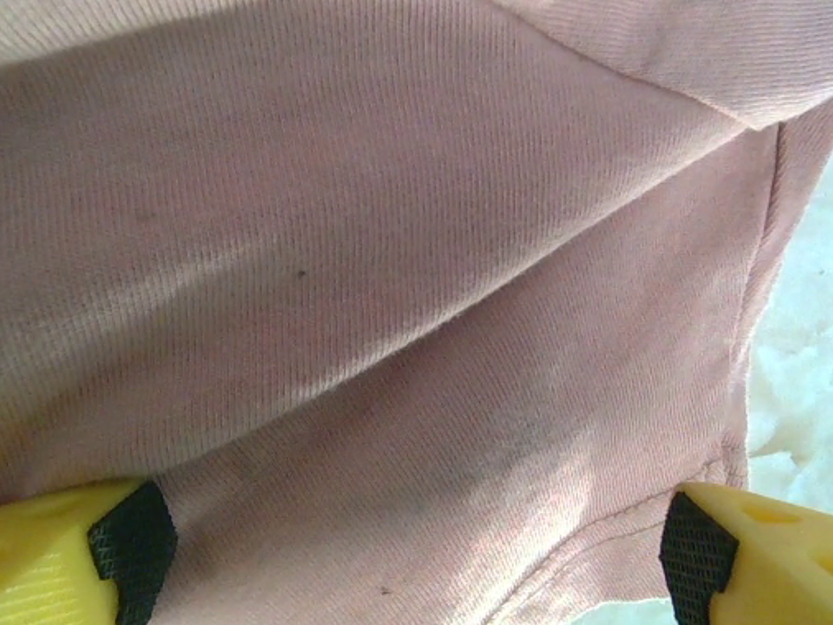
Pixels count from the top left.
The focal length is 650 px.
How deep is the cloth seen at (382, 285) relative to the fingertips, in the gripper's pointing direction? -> About 12 mm, forward only.
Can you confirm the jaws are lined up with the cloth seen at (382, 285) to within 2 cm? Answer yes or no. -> no
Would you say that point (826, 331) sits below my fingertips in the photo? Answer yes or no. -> No.
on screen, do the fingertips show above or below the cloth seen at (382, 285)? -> The fingertips appear below the cloth seen at (382, 285) in the picture.
